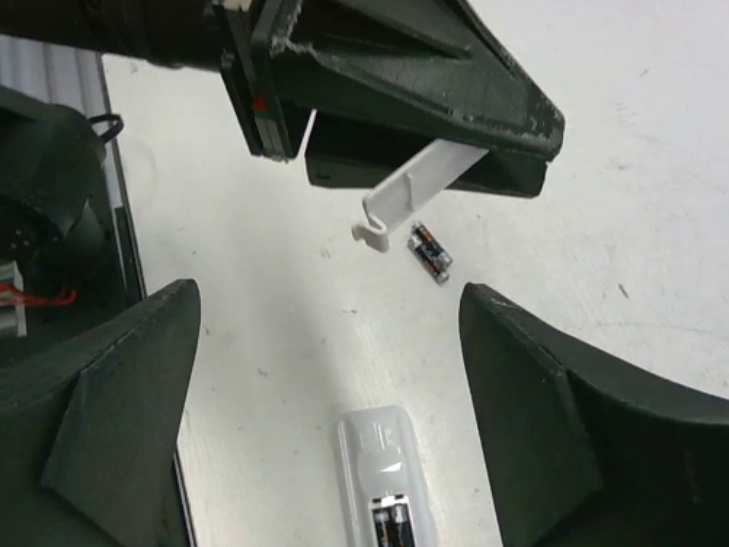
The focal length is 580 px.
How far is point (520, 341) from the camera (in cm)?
10.1
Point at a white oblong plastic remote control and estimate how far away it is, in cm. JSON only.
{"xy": [376, 458], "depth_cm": 34.9}
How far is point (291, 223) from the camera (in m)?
0.466
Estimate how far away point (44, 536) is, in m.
0.071
